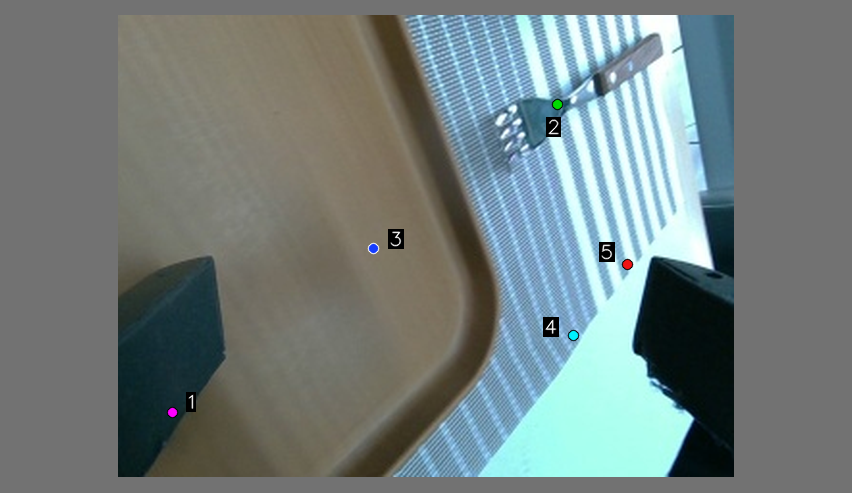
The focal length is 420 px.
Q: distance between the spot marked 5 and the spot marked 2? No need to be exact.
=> 5 in
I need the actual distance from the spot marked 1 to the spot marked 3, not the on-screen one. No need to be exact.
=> 3 in
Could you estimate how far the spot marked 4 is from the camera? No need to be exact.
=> 9 in
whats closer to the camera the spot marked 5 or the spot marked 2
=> the spot marked 2
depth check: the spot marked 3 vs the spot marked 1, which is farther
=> the spot marked 3
